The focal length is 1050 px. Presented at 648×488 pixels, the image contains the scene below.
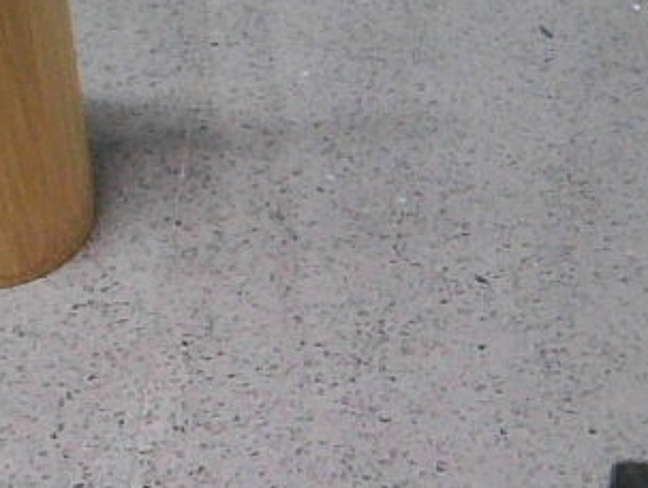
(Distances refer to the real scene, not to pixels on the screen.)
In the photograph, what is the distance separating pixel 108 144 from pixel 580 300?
8.13 inches

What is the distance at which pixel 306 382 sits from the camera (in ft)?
1.207

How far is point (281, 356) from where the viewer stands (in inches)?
14.79

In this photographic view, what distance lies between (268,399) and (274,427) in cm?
1.2

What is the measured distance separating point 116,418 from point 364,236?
0.126 metres

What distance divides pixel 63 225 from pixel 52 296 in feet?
0.088

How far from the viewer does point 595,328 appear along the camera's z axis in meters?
0.392

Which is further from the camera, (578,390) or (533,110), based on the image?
(533,110)

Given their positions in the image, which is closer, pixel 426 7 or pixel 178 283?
pixel 178 283

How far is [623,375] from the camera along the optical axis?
14.87 inches

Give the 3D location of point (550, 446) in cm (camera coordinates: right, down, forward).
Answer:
(7.5, 6.7, 35.5)

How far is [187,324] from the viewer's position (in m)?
0.383

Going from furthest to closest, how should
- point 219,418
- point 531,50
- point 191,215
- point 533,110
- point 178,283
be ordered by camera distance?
point 531,50
point 533,110
point 191,215
point 178,283
point 219,418

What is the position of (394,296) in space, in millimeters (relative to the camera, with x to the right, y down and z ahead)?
(27, 20, 399)

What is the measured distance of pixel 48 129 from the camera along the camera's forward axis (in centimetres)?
35.3

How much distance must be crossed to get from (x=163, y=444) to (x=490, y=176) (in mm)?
186

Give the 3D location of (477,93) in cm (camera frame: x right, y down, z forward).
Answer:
(7.0, -6.9, 49.1)

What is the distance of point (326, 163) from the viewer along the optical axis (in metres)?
0.451

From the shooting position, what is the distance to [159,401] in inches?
14.11

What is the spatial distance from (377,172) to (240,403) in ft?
0.435

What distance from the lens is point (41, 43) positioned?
0.330 m

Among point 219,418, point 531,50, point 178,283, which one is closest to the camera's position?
point 219,418
